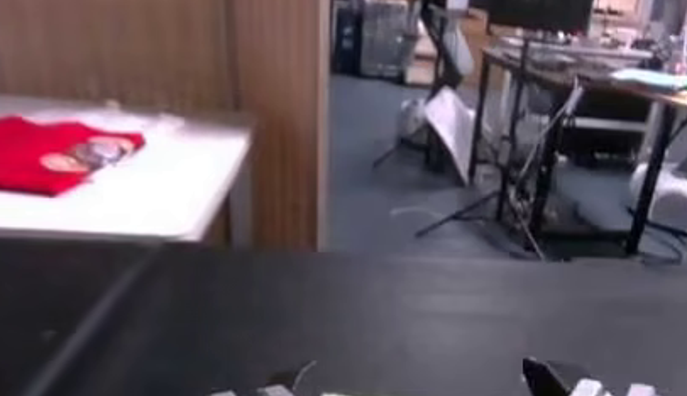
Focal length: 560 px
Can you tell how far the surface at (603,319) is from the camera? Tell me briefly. About 47.4 centimetres from the camera.
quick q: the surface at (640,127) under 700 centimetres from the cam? yes
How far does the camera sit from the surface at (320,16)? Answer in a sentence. I'd say 89.7 centimetres.
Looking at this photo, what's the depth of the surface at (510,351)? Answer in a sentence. I'd estimate 42.9 centimetres.
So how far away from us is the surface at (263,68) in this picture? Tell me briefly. Close to 118.7 centimetres.
